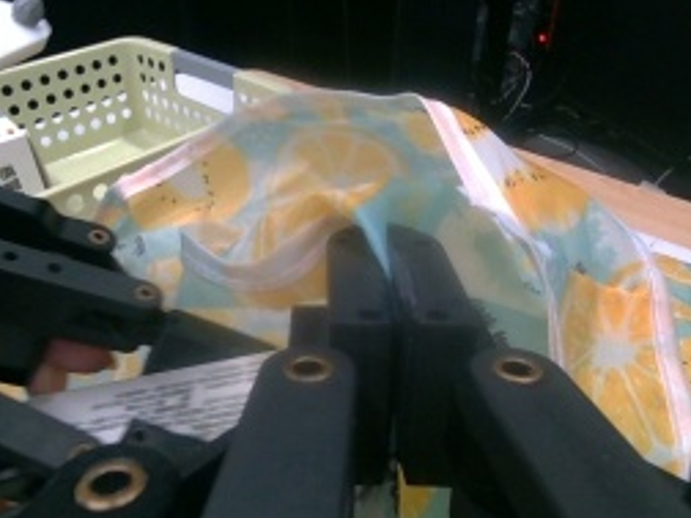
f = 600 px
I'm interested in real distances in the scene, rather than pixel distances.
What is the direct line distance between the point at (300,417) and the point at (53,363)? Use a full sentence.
distance from the point at (300,417) to the point at (53,363) is roughly 12.8 cm
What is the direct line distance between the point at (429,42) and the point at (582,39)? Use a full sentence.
distance from the point at (429,42) to the point at (582,39) is roughly 61.3 cm
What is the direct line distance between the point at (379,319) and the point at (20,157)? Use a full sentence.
distance from the point at (379,319) to the point at (20,157) is roughly 34.6 cm
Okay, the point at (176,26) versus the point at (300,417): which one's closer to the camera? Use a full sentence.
In the comparison between the point at (176,26) and the point at (300,417), the closer to the camera is the point at (300,417).
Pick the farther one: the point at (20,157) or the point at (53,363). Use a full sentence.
Between the point at (20,157) and the point at (53,363), the more distant from the lens is the point at (20,157).
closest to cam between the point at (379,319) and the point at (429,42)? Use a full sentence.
Comparing how far the point at (379,319) and the point at (429,42) are from the camera, the nearer is the point at (379,319).
